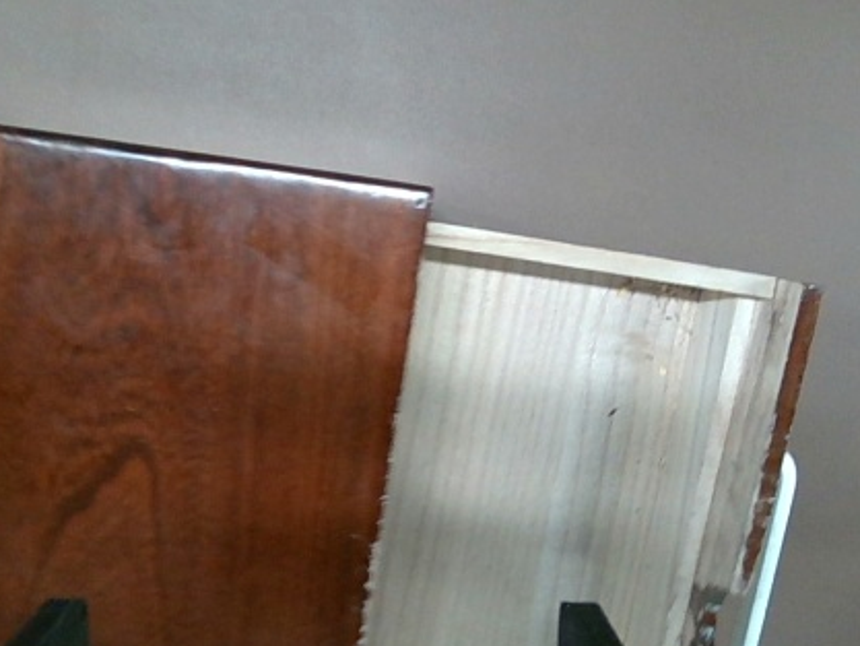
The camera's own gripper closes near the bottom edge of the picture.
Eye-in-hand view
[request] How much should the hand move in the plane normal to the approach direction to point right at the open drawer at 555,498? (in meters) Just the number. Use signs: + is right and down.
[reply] (0.10, 0.05)
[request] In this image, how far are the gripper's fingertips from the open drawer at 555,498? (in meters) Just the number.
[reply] 0.27
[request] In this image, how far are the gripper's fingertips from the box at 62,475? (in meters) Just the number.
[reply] 0.19
